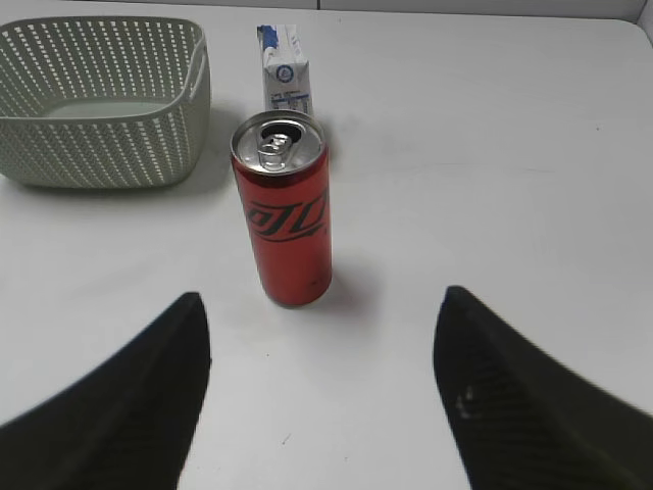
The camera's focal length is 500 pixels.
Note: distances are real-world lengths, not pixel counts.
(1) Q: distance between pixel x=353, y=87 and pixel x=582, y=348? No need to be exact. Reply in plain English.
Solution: Just about 35 centimetres.
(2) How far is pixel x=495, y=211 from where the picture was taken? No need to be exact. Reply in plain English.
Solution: 42 centimetres.
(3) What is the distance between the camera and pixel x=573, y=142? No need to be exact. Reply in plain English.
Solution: Estimated at 48 centimetres.
